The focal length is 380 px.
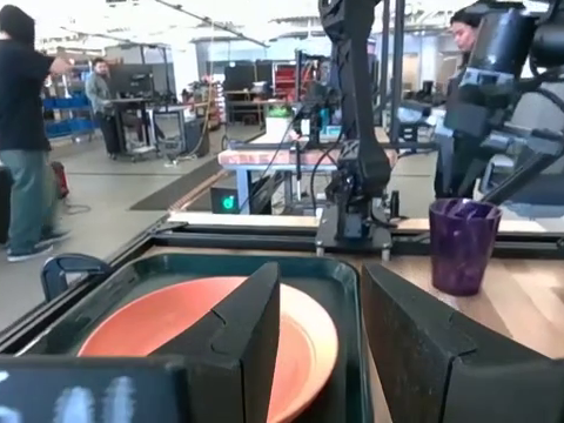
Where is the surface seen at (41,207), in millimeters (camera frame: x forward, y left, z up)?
(2856, 1790, 30)

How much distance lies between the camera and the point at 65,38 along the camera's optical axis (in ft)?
16.363

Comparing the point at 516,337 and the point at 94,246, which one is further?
the point at 94,246

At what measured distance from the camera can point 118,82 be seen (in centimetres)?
512.9

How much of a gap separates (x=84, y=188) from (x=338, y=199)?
16.264 ft

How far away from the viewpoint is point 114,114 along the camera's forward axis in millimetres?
5338

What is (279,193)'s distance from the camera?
2580mm

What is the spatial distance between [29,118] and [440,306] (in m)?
3.186

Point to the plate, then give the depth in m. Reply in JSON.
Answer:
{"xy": [153, 317], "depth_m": 0.446}

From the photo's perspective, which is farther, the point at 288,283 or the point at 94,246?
the point at 94,246

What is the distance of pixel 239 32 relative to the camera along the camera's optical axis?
4914 mm

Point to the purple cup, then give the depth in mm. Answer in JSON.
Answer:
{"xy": [463, 240], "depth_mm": 479}

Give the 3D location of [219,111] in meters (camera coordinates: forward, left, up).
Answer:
(5.264, 0.862, 1.381)

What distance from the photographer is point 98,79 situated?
5057 mm

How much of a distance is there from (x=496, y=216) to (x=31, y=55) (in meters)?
2.998

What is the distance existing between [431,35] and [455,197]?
4.384 m

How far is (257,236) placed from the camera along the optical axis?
0.687 meters

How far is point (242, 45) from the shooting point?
16.349ft

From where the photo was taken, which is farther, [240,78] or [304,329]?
[240,78]
